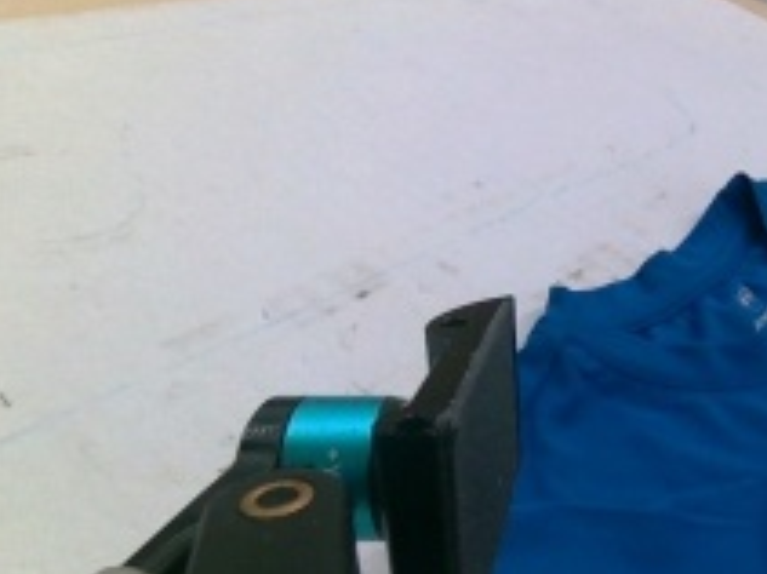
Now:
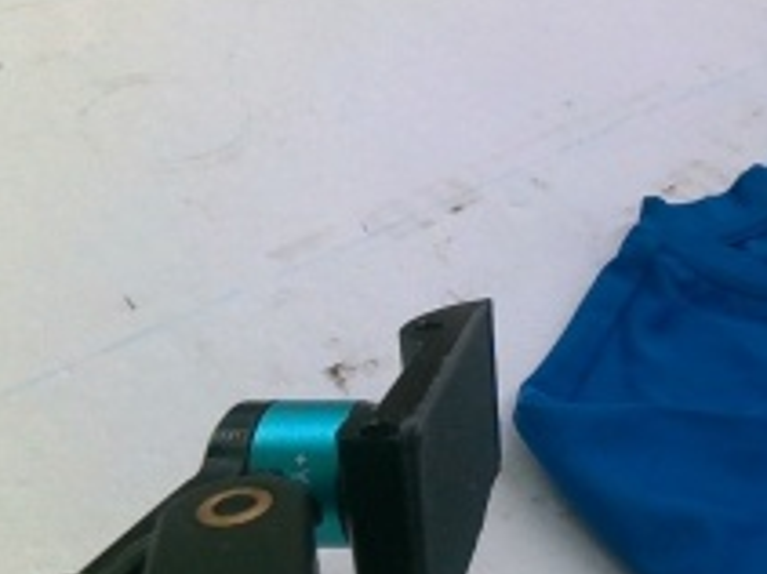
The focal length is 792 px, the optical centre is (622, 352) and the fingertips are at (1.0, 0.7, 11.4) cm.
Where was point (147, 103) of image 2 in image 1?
[30, 177]
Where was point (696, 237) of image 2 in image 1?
[601, 326]
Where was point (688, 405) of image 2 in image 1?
[594, 499]
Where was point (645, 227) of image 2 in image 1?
[551, 317]
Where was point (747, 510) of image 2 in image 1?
out of view
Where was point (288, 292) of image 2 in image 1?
[182, 385]
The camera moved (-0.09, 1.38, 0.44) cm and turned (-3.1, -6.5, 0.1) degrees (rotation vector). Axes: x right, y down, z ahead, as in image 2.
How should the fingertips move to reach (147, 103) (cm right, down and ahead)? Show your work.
In image 1: (30, 177)
Lens distortion: small
With the camera's turn undone = (30, 177) rotated by (3.1, 6.5, -0.1) degrees = (153, 147)
Disparity in y = 147 - 103 = 44 px
Pixels from centre = 147 - 352 = -205 px
Depth = (focal length · move down - pixels from centre · move ahead) / disparity = (792 · 1.38 - (-205) · 0.44) / 44 = (1092.96 - (-90.2)) / 44 = 1183.16 / 44 = 26.9 cm
Right of the camera = (x - centre x) · depth / focal length = (147 - 622) · 26.9 / 792 = -16.1 cm
Down from the camera = (y - centre y) · depth / focal length = (103 - 352) · 26.9 / 792 = -8.5 cm
Offset = (right, down, depth) - fingertips = (-16.1, -8.5, 26.9) - (1.0, 0.7, 11.4) = (-17.1, -9.2, 15.5) cm
Is that point where the fingertips would close? no
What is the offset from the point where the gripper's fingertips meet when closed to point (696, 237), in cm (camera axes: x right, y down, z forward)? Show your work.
In image 1: (601, 326)
Lens distortion: small
With the camera's turn undone = (601, 326) rotated by (3.1, 6.5, -0.1) degrees = (691, 283)
Disparity in y = 283 - 237 = 46 px
Pixels from centre = 283 - 352 = -69 px
Depth = (focal length · move down - pixels from centre · move ahead) / disparity = (792 · 1.38 - (-69) · 0.44) / 46 = (1092.96 - (-30.36)) / 46 = 1123.32 / 46 = 24.4 cm
Right of the camera = (x - centre x) · depth / focal length = (696 - 622) · 24.4 / 792 = 2.3 cm
Down from the camera = (y - centre y) · depth / focal length = (237 - 352) · 24.4 / 792 = -3.5 cm
Offset = (right, down, depth) - fingertips = (2.3, -3.5, 24.4) - (1.0, 0.7, 11.4) = (1.3, -4.2, 13.0) cm
Is that point where the fingertips would close? no
